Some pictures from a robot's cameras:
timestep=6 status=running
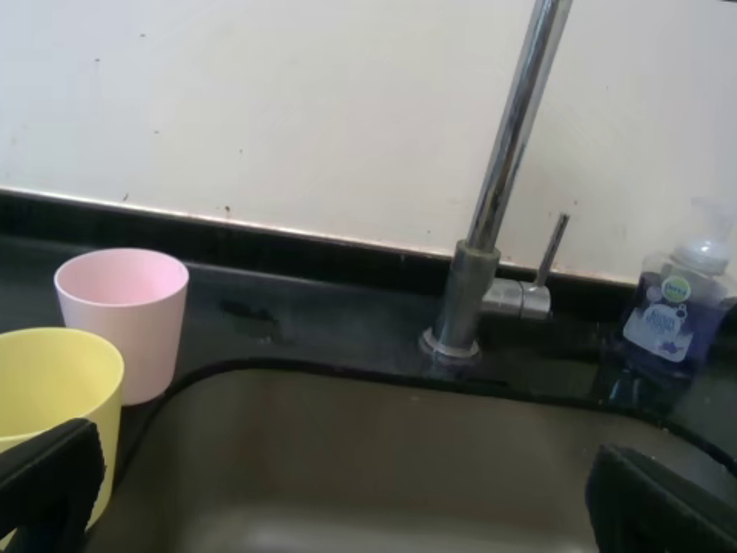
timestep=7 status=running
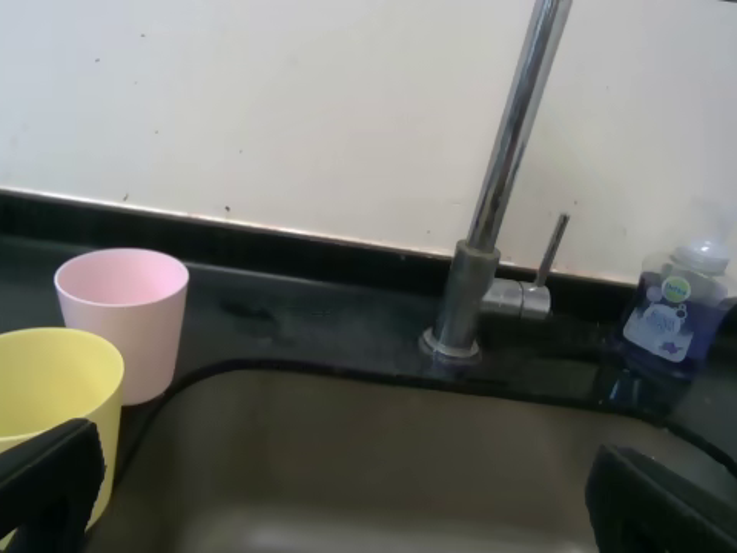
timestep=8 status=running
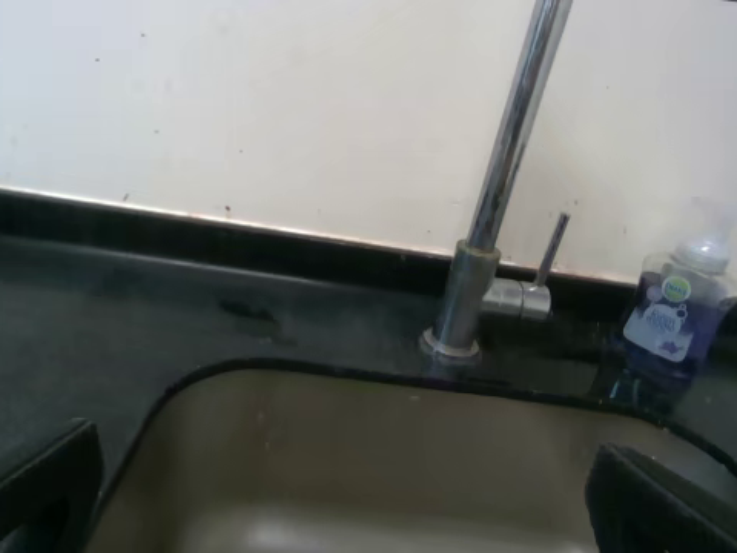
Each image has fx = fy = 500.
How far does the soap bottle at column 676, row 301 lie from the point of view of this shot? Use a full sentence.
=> The soap bottle at column 676, row 301 has a depth from the camera of 447 mm.
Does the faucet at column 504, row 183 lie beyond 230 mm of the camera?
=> yes
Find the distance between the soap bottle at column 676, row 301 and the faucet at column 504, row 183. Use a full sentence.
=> The real-world distance between the soap bottle at column 676, row 301 and the faucet at column 504, row 183 is approximately 201 mm.
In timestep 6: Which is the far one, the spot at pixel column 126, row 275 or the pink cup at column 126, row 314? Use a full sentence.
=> Out of the spot at pixel column 126, row 275 and the pink cup at column 126, row 314, the one further from the camera is the spot at pixel column 126, row 275.
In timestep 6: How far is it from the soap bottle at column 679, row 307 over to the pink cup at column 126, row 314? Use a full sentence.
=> The distance of the soap bottle at column 679, row 307 from the pink cup at column 126, row 314 is about 440 mm.
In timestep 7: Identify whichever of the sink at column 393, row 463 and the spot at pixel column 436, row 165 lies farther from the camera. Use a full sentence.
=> Of the sink at column 393, row 463 and the spot at pixel column 436, row 165, the camera is farther from the spot at pixel column 436, row 165.
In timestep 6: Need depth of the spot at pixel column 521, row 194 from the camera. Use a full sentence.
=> As far as I can tell, the spot at pixel column 521, row 194 is 489 mm from the camera.
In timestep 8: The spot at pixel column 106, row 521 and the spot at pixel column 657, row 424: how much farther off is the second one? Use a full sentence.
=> The difference in camera distance, the spot at pixel column 657, row 424 minus the spot at pixel column 106, row 521, is 162 mm.
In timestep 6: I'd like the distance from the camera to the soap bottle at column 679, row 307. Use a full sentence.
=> The distance from the camera to the soap bottle at column 679, row 307 comes out to 447 mm.
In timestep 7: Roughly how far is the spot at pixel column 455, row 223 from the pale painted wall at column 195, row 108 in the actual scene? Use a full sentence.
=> The spot at pixel column 455, row 223 and the pale painted wall at column 195, row 108 sit about 264 mm from each other.
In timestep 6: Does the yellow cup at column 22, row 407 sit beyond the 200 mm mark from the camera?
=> yes
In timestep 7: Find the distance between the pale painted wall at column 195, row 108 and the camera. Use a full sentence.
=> The pale painted wall at column 195, row 108 is at a depth of 443 mm.
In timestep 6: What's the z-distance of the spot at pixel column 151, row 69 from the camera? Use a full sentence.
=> Looking through the camera, the spot at pixel column 151, row 69 is about 428 mm away.
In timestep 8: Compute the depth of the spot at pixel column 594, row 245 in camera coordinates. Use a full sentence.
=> In camera coordinates, the spot at pixel column 594, row 245 has a depth of 515 mm.
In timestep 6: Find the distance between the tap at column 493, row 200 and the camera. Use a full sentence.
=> The camera sees the tap at column 493, row 200 at a depth of 386 mm.
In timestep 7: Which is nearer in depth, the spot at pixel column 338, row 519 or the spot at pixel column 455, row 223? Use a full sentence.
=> Out of the spot at pixel column 338, row 519 and the spot at pixel column 455, row 223, closest to the camera is the spot at pixel column 338, row 519.
